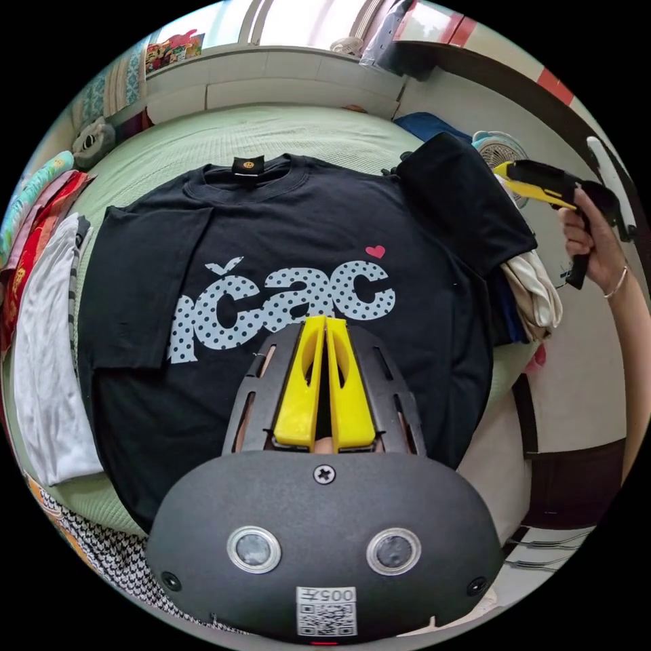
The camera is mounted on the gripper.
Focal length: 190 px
The 3D distance between the spot at (x=200, y=430) and the spot at (x=371, y=182) comes to 39.9 cm.
From the lens, the spot at (x=456, y=409) is about 16.2 cm away.
Measured from the camera, the spot at (x=224, y=278) is 16.4 cm away.
The spot at (x=200, y=430) and the spot at (x=312, y=206) differ in depth, and the closer of them is the spot at (x=200, y=430).
The z-distance from the camera to the spot at (x=371, y=182) is 26.2 cm.
Measured from the camera, the spot at (x=239, y=205) is 19.5 cm away.
